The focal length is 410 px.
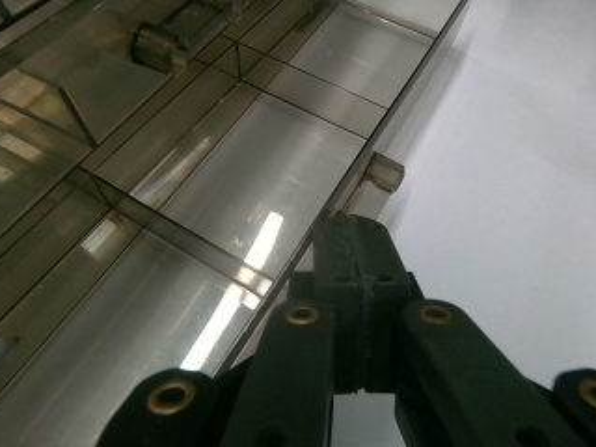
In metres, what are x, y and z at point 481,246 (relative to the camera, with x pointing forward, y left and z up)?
(0.136, -0.063, -0.008)

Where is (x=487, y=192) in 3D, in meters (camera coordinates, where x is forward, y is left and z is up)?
(0.148, -0.070, 0.011)

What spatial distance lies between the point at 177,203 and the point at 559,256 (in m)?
0.13

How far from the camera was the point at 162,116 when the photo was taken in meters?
0.15

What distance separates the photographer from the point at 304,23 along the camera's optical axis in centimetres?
18.6

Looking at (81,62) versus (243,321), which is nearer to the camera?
(81,62)

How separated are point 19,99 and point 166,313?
0.07m

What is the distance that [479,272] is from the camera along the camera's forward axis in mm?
131

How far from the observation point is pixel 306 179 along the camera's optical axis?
0.14 m

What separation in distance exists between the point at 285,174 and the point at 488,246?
75 mm

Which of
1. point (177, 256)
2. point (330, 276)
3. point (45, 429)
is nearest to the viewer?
point (330, 276)

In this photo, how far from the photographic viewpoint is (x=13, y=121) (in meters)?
0.08

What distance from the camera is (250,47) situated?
0.573ft

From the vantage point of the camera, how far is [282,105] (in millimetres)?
161

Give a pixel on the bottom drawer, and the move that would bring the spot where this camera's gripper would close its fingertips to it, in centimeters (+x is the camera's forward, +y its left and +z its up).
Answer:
[257,176], offset (3.1, 2.6, 2.4)

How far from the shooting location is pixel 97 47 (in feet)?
0.28

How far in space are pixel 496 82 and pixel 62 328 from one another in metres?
0.19

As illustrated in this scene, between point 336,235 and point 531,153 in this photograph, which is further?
point 531,153

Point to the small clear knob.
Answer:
(382, 172)
